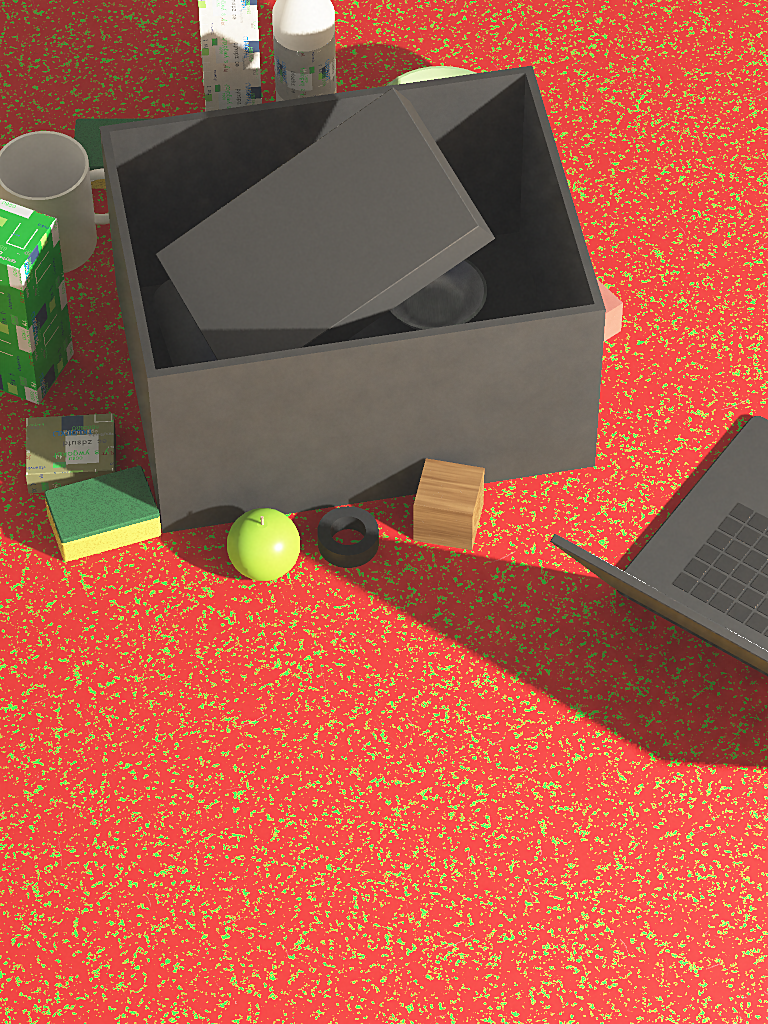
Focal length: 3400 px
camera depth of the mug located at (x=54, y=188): 3.29 meters
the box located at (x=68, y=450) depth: 3.09 meters
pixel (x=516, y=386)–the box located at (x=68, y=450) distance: 0.42 meters
